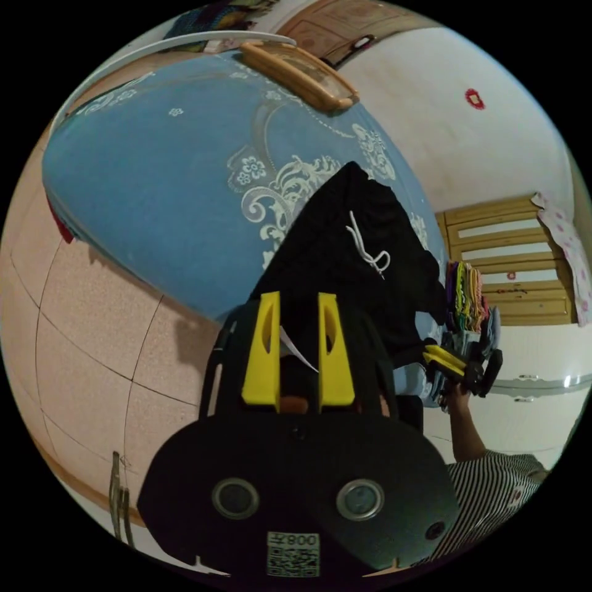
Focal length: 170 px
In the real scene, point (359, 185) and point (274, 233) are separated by 0.229 m, point to point.
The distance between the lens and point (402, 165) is 0.539 m.
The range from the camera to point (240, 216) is 0.192 m.
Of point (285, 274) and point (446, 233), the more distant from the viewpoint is point (446, 233).
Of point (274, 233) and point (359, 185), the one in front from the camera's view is point (274, 233).
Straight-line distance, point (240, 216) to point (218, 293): 0.097 m.
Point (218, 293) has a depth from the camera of 0.187 m.
